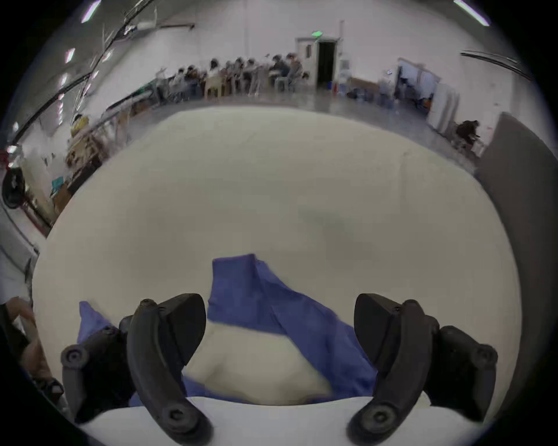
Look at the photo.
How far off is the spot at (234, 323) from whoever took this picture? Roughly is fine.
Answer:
6 in.
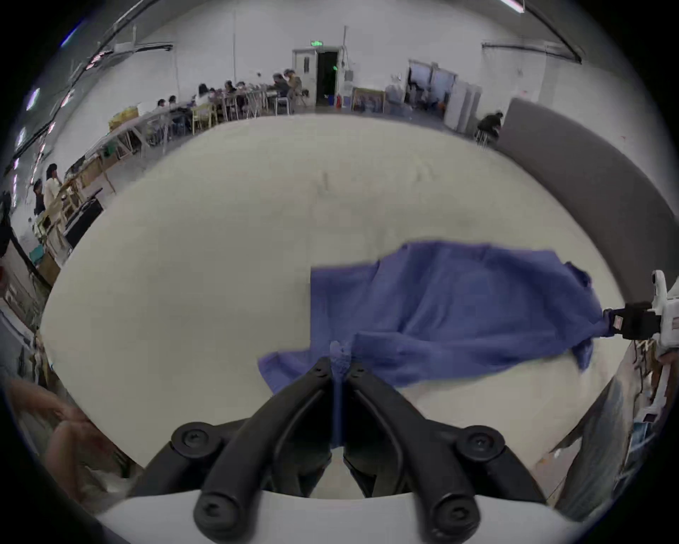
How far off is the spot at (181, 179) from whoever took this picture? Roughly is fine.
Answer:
15 in.
